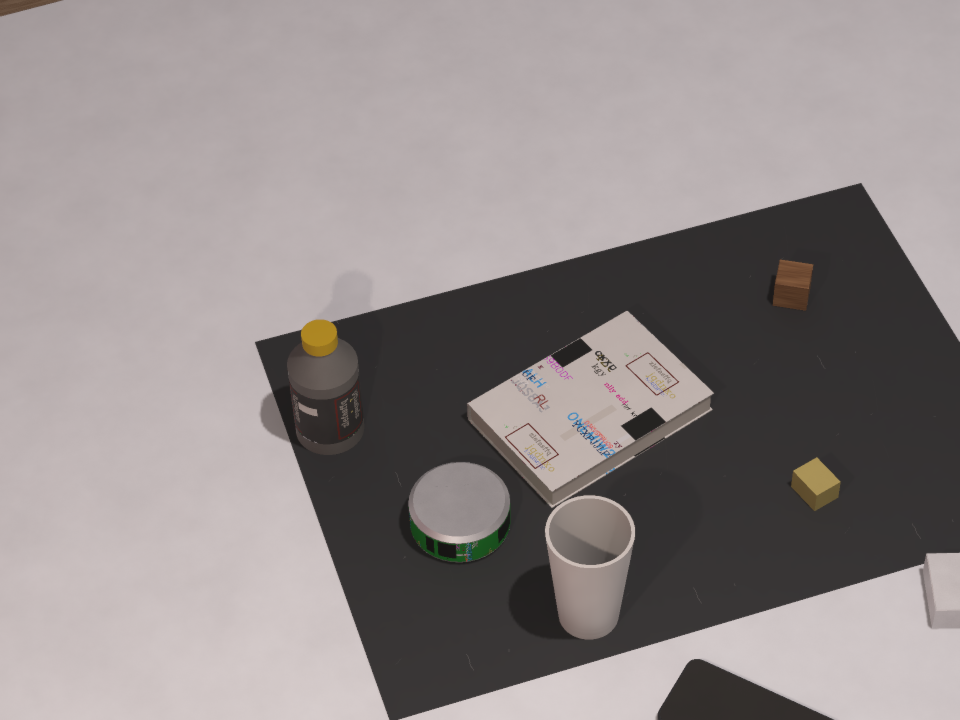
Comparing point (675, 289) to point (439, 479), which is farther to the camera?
point (675, 289)

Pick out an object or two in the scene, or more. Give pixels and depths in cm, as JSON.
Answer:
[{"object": "block", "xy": [815, 484], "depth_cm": 196.6}, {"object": "bottle", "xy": [325, 390], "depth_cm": 196.1}]

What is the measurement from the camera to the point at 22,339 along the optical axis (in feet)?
6.97

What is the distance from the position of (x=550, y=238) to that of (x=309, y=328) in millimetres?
326

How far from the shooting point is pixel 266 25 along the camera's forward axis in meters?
2.39

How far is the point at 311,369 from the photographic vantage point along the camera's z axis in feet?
6.42

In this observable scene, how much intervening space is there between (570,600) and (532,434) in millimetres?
201

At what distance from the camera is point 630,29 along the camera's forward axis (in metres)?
2.38

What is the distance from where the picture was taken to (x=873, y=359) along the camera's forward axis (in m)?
2.08

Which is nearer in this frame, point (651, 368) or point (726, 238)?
point (651, 368)

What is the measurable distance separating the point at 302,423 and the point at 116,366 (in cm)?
20.4

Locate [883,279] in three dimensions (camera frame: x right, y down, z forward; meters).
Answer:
(0.370, -0.074, 2.144)

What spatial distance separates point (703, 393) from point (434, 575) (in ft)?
0.95

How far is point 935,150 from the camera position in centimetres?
225.1

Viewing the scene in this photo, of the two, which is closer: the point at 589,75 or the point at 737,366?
the point at 737,366

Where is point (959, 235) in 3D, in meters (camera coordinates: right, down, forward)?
(0.447, -0.116, 2.178)

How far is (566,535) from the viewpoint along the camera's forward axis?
1868 millimetres

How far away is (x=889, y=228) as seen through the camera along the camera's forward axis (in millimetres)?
2186
